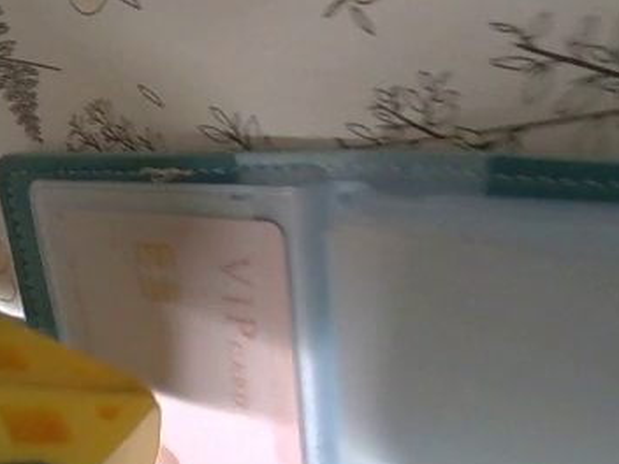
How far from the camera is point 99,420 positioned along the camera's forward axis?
0.11 metres

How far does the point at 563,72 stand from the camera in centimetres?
9.8

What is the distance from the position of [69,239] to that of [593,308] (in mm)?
97

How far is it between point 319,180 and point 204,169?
22 mm

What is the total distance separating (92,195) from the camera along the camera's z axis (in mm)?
131

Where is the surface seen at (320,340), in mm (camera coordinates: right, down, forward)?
(2, 19, 118)

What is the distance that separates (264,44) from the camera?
114mm

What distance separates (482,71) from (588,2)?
1.6 centimetres

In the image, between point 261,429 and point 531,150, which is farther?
point 261,429

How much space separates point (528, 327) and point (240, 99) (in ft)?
0.20

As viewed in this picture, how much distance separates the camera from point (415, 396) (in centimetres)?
11.4

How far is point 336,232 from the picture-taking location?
0.11 meters

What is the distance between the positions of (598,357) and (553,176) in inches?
1.06

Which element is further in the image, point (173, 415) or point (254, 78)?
point (173, 415)

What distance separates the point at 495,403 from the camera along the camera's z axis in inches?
4.27

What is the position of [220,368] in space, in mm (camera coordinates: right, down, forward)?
(-17, 26, 128)

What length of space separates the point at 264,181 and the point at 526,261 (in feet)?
0.14

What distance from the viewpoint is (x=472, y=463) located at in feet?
0.37

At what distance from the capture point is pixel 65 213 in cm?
13.5

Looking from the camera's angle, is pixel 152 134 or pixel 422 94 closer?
pixel 422 94

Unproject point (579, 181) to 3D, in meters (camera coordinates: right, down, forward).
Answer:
(0.037, -0.007, 0.098)
